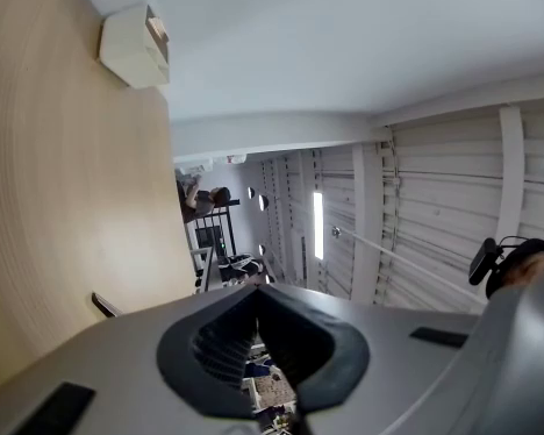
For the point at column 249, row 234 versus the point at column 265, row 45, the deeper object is the point at column 249, row 234.
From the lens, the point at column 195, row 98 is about 0.70 m away.
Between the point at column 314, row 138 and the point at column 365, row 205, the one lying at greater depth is the point at column 365, row 205.
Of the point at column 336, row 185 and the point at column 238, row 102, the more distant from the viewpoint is the point at column 336, row 185.
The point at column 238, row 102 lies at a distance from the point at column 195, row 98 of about 0.27 m.
